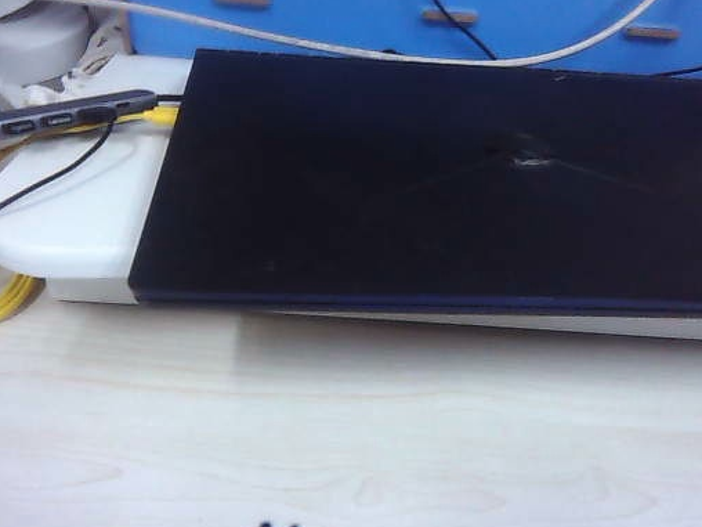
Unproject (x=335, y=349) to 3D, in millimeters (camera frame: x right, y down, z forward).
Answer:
(-8, 42, 305)

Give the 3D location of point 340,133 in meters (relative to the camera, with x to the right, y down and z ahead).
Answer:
(-0.006, -0.069, 0.335)

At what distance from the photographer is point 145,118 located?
36.6cm

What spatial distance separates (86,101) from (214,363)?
178mm

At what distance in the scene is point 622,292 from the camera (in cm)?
24.7

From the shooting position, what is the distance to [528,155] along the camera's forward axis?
0.33 metres

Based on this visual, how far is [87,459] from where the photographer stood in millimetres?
246

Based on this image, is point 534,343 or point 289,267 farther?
point 534,343

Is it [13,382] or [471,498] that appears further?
[13,382]

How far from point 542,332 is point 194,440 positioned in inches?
7.05

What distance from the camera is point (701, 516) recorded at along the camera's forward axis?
24.9 centimetres

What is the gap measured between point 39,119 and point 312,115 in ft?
0.49

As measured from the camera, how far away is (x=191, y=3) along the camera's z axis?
0.47 meters

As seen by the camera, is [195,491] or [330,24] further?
[330,24]

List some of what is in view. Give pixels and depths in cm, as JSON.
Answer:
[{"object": "laptop", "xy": [467, 186], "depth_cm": 30.0}]

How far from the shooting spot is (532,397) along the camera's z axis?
0.952 feet

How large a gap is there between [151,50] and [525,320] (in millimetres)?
359

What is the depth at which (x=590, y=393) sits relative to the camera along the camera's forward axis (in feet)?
0.97
